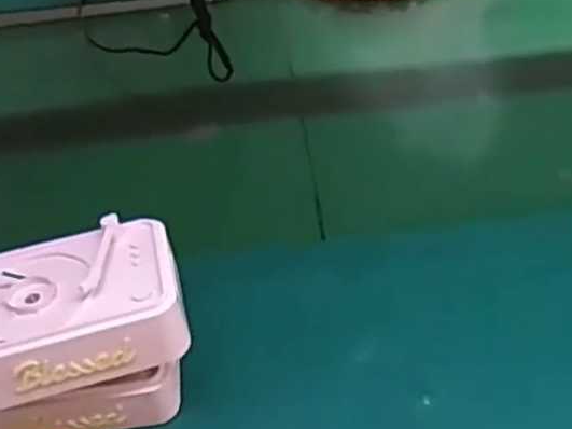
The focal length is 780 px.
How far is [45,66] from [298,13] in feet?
0.93

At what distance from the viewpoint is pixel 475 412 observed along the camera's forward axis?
0.50m

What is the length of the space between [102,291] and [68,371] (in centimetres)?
4.9

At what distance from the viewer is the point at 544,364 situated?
526 mm

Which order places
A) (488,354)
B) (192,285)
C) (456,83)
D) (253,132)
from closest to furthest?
(488,354), (192,285), (253,132), (456,83)

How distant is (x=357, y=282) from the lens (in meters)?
0.60

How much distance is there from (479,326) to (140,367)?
0.24 m

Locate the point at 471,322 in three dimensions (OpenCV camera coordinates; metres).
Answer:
(0.136, 0.079, 0.561)

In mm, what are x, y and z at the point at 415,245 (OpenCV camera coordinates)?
(107, 25, 634)

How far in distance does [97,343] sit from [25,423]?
9.2 centimetres

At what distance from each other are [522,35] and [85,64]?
499mm

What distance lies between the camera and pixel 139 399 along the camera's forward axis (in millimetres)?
486

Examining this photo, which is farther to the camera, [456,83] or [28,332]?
[456,83]

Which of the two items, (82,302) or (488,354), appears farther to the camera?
(488,354)

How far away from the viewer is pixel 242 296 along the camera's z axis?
58.8cm

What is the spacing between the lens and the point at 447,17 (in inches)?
35.41

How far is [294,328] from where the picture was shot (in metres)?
0.57

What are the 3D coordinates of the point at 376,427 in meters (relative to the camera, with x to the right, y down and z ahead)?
(0.060, 0.141, 0.514)

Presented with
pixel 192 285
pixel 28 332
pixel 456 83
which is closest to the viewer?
pixel 28 332

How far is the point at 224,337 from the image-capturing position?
561 mm

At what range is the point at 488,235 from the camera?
2.110ft

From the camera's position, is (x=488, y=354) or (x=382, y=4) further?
(x=382, y=4)

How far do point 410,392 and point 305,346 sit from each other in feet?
0.28
